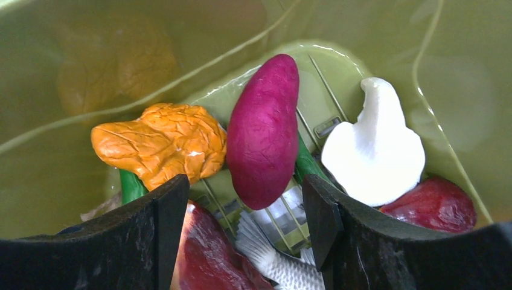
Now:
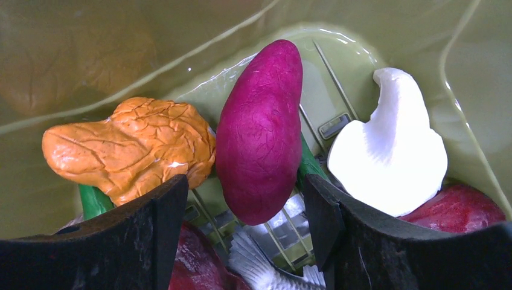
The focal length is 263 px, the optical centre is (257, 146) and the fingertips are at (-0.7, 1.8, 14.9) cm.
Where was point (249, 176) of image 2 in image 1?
[254, 164]
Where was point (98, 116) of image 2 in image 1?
[130, 115]
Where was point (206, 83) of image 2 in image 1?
[218, 89]
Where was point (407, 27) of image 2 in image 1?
[385, 44]
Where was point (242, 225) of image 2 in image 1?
[247, 210]
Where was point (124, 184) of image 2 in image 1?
[154, 168]
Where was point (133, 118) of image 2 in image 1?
[157, 116]
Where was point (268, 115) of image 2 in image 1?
[270, 114]
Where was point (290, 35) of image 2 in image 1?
[289, 50]
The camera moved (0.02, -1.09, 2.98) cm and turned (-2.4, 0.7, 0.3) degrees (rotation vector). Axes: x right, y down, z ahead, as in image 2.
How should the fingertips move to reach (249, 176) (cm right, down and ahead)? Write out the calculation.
In image 1: (254, 164)
Lens distortion: small
Without the rotation = (254, 164) rotated by (2.4, -0.7, -0.3) degrees = (251, 153)
Disparity in y = 153 − 176 = -23 px
Pixels from centre = 153 − 146 = 7 px
Depth = (focal length × move down − pixels from centre × move ahead) / disparity = (263 × (-1.09) − 7 × 2.98) / (-23) = (-286.67 − 20.86) / (-23) = -307.53 / (-23) = 13.4 cm
Right of the camera = (x − centre x) × depth / focal length = (249 − 257) × 13.4 / 263 = -0.4 cm
Down from the camera = (y − centre y) × depth / focal length = (176 − 146) × 13.4 / 263 = 1.5 cm
Offset = (right, down, depth) − fingertips = (-0.4, 1.5, 13.4) − (-0.7, 1.8, 14.9) = (0.3, -0.3, -1.5) cm
Would the fingertips close on that exact spot? maybe
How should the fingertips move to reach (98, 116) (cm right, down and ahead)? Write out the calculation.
In image 1: (130, 115)
Lens distortion: small
Without the rotation = (130, 115) rotated by (2.4, -0.7, -0.3) degrees = (125, 104)
Disparity in x = 125 − 98 = 27 px
Pixels from centre = 125 − 257 = -132 px
Depth = (focal length × move right − pixels from centre × move ahead) / disparity = (263 × 0.02 − (-132) × 2.98) / 27 = (5.26 − (-393.36)) / 27 = 398.62 / 27 = 14.8 cm
Right of the camera = (x − centre x) × depth / focal length = (98 − 257) × 14.8 / 263 = -8.9 cm
Down from the camera = (y − centre y) × depth / focal length = (116 − 146) × 14.8 / 263 = -1.7 cm
Offset = (right, down, depth) − fingertips = (-8.9, -1.7, 14.8) − (-0.7, 1.8, 14.9) = (-8.2, -3.5, -0.1) cm
Would the fingertips close on that exact spot? no
